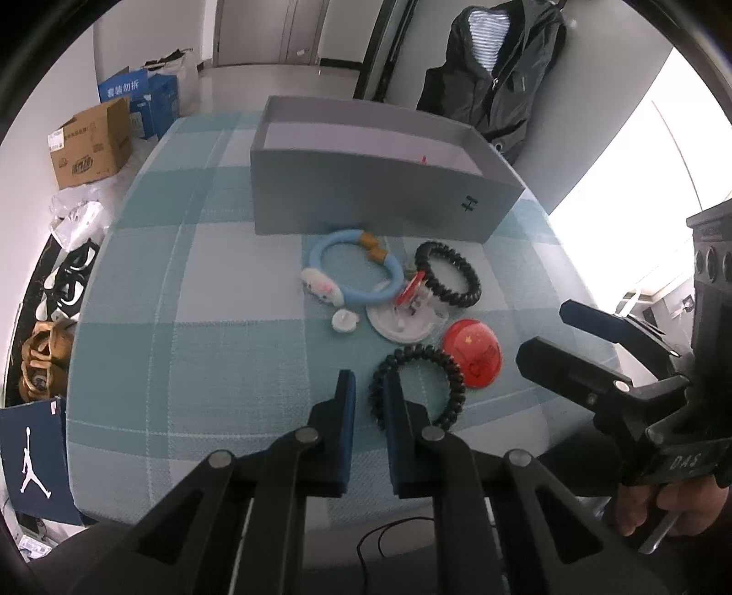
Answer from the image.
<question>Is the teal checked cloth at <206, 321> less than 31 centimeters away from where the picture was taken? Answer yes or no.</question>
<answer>yes</answer>
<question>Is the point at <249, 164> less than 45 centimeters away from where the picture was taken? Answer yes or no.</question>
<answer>yes</answer>
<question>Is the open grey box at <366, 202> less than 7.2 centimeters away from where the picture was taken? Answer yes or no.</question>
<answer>no</answer>
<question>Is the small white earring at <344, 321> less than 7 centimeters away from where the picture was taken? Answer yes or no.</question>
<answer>no</answer>
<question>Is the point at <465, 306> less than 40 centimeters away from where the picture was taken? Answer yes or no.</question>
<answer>yes</answer>
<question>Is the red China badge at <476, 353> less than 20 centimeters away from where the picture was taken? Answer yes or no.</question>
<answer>yes</answer>
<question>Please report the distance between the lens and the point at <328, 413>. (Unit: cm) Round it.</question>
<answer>Around 8 centimeters.</answer>
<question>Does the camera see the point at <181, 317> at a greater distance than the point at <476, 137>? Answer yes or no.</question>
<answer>no</answer>
